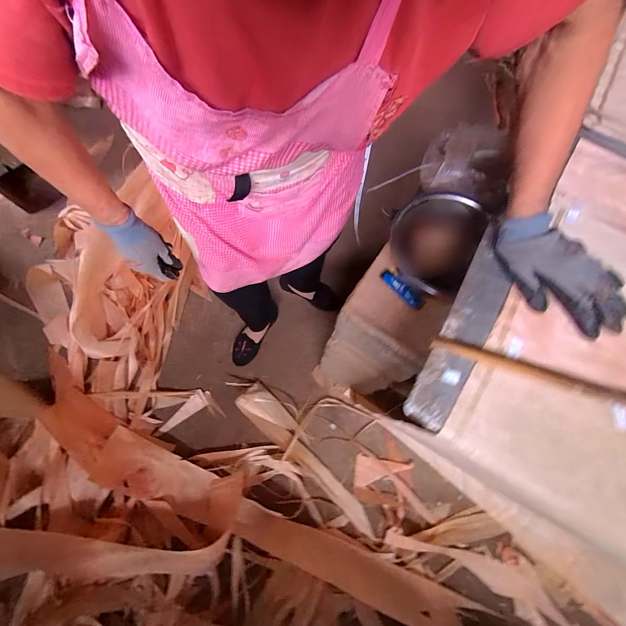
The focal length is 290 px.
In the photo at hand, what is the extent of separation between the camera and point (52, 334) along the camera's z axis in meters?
1.06

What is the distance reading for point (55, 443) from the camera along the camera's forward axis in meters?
0.89

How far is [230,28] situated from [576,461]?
0.52m

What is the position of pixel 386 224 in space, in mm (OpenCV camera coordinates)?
(264, -318, 1026)

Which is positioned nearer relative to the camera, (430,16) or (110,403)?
(430,16)

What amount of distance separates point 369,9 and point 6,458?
1.41m

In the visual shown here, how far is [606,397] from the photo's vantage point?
1.053 ft

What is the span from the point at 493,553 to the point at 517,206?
3.455 feet

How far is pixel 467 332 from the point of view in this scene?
14.14 inches

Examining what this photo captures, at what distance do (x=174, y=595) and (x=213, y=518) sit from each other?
0.24 metres

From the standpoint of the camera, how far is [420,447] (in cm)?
96.6

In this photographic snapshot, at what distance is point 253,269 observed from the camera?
0.69 metres

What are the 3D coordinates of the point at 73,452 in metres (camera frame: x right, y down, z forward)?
(-0.722, 0.421, 0.863)

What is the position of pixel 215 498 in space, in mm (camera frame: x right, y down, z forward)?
(-298, 568, 877)

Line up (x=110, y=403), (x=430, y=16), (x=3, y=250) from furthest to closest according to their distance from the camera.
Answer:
(x=3, y=250)
(x=110, y=403)
(x=430, y=16)

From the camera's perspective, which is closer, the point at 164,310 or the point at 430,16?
the point at 430,16

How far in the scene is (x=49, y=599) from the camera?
806 mm

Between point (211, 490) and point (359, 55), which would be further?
point (211, 490)

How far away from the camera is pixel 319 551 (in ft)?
2.86

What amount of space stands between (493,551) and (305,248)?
1.08 m

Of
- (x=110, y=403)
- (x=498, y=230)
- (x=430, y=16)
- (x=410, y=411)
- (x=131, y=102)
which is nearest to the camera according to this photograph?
(x=430, y=16)

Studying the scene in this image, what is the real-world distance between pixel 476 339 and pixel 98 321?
1.21m

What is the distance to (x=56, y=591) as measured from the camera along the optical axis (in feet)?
2.64
